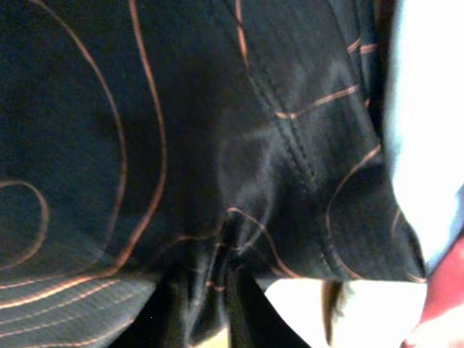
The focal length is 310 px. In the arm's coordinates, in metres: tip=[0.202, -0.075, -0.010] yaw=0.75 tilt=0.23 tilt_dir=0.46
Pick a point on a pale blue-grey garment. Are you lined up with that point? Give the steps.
Pale blue-grey garment: at (450, 112)
Going straight down, the gripper lands at: (203, 287)
Gap right in the picture ~ 0.058 m
Gap up in the picture ~ 0.053 m
Picture right, in the arm's axes = (cos(yaw), sin(yaw)) = (cos(0.75), sin(0.75)) = (0.732, 0.682)
Picture up, in the arm's axes = (-sin(yaw), cos(yaw)) = (-0.682, 0.732)
Move = gap right * picture right + gap up * picture up = 0.058 * (0.732, 0.682) + 0.053 * (-0.682, 0.732) = (0.006, 0.078) m
Target = tip + move = (0.202, -0.075) + (0.006, 0.078) = (0.208, 0.003) m
Distance to move = sqrt(0.006**2 + 0.078**2) = 0.078 m
Lined up (within 0.02 m)? 0.078 >= 0.02, so no
